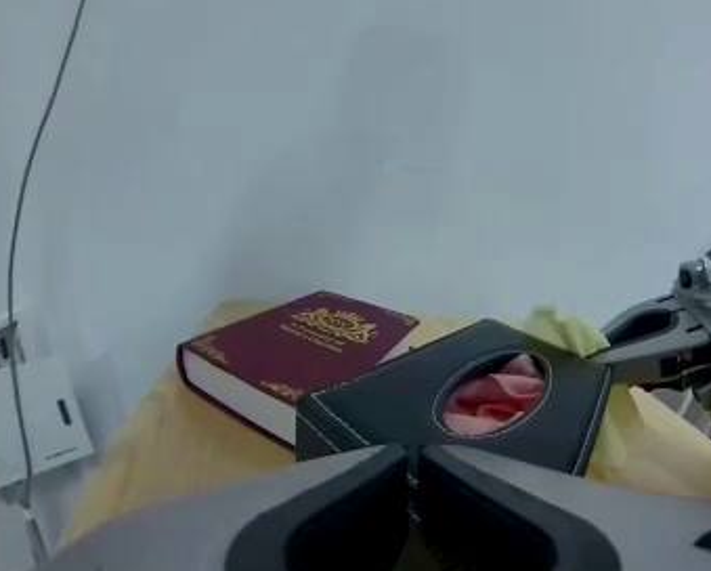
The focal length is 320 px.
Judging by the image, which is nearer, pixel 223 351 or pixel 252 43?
pixel 223 351

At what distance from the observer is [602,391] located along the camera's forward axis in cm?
16.4

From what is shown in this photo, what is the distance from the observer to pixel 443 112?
1.649 ft

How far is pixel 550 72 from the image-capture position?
479 millimetres

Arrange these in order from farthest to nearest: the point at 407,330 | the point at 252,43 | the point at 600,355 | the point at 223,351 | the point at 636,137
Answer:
the point at 636,137
the point at 252,43
the point at 407,330
the point at 223,351
the point at 600,355

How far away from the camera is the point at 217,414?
0.843ft

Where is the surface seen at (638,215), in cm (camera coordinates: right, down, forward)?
(66.2, -17.5, 56.3)

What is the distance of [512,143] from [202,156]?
1.804 ft

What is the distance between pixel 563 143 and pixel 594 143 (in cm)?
8.6

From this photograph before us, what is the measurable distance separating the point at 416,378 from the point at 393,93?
0.503 m

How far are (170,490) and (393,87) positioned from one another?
594 millimetres

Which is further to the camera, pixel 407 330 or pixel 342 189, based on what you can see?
pixel 342 189

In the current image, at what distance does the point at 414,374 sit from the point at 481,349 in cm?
6.5

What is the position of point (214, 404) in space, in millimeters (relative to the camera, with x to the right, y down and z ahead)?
(-126, 103, 265)

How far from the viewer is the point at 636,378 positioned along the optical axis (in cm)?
18.8

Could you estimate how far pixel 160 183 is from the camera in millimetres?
500

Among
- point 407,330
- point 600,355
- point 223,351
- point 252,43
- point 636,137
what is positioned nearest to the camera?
point 600,355

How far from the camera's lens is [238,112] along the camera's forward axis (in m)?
0.485

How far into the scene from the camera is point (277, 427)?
229 millimetres

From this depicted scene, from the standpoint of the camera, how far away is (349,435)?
133 millimetres

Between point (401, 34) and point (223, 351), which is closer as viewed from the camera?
point (223, 351)

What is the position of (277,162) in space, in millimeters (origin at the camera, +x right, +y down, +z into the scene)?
(-132, -203, 513)

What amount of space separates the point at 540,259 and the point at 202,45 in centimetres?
74.3
